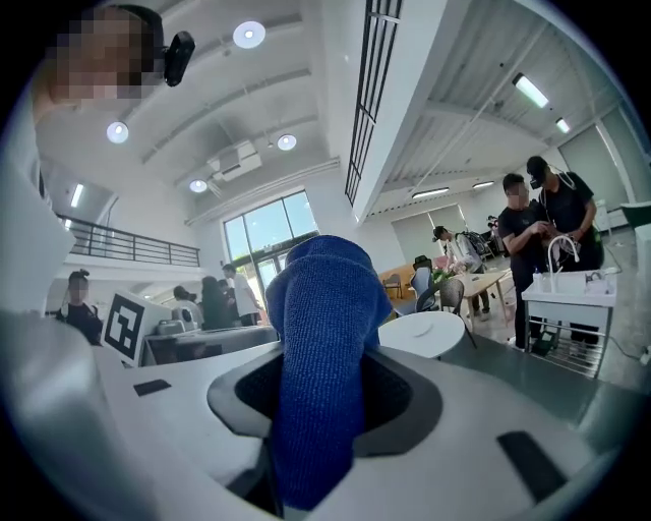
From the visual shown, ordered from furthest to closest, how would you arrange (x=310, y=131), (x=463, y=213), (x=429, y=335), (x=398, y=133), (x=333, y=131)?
1. (x=463, y=213)
2. (x=310, y=131)
3. (x=333, y=131)
4. (x=398, y=133)
5. (x=429, y=335)

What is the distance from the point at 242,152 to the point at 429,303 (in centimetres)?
548.0

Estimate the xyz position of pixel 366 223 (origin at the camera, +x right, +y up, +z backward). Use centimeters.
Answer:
(134.5, 135.0, -487.9)

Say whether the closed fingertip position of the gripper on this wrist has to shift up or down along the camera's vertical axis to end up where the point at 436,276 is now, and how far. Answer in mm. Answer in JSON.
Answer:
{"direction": "down", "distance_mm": 98}

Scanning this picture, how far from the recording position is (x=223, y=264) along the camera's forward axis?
491.3 cm

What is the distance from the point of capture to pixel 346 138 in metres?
3.37

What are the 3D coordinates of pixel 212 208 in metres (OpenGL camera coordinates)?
(-4.113, 2.034, -4.630)

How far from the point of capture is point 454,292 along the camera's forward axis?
1.14 meters

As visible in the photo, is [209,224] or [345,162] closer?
[345,162]

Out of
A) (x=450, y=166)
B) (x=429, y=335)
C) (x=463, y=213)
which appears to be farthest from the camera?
(x=463, y=213)

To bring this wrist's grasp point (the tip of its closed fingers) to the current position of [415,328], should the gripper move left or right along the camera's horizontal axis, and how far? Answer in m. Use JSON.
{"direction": "right", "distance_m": 0.499}

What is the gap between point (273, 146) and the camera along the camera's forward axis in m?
4.07

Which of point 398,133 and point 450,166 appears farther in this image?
point 450,166

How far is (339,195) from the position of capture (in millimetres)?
4972

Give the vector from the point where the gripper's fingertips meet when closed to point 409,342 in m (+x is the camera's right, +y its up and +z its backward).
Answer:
(0.419, -0.333, -0.550)

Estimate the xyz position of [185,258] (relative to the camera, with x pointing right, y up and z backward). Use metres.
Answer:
(-4.911, 0.187, -4.275)

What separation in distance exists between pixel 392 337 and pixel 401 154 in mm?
2729

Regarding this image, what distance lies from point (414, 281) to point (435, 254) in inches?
161.21

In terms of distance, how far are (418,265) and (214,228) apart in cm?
709.6

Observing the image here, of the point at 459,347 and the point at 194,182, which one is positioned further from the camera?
the point at 194,182

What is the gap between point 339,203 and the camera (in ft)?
16.25

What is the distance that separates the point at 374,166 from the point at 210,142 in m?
4.53

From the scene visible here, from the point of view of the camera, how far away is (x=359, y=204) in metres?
3.61

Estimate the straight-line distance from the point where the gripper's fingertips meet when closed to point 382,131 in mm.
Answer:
2387

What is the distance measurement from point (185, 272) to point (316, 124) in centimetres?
626.8

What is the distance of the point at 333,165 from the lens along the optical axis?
15.609 ft

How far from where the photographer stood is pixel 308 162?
4547 millimetres
